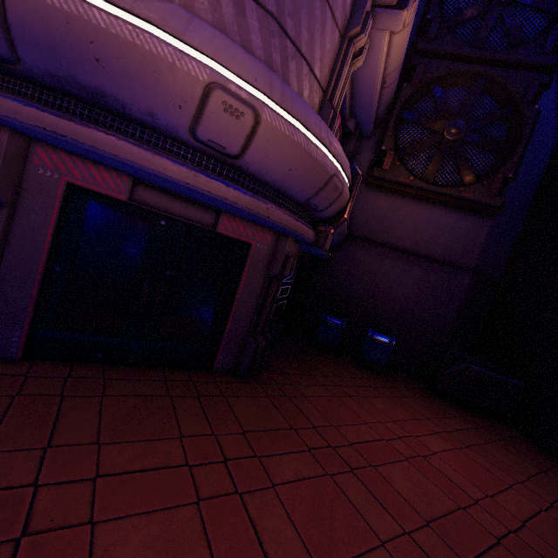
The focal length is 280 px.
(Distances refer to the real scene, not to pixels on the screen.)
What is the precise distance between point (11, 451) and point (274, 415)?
10.5 feet

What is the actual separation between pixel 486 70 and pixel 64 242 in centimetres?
1196

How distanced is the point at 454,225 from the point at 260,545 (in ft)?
33.8

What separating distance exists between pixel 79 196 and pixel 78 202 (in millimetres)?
88

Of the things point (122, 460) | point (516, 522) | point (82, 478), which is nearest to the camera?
point (82, 478)

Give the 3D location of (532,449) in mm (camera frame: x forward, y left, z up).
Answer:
(6734, -6114, -4114)

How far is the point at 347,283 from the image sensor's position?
34.2ft

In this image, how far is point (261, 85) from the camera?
314 cm

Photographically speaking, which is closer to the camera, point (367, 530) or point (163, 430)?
point (367, 530)

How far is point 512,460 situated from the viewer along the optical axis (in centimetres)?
579

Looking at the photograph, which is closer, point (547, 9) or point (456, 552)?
point (456, 552)

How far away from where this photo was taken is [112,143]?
295cm

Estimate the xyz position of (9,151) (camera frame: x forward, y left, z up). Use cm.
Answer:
(327, 316, 150)

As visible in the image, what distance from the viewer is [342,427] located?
492 cm

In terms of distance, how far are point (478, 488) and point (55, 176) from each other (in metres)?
7.70

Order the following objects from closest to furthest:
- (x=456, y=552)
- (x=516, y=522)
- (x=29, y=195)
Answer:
(x=456, y=552) → (x=29, y=195) → (x=516, y=522)

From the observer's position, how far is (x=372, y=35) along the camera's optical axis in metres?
6.00

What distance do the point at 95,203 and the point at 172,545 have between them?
160 inches

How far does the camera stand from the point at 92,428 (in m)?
3.18

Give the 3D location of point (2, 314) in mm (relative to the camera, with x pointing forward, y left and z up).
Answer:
(3682, 3653, -466)

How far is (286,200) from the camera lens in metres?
4.36

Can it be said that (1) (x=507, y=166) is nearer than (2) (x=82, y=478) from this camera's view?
No

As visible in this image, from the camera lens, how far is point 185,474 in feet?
9.76
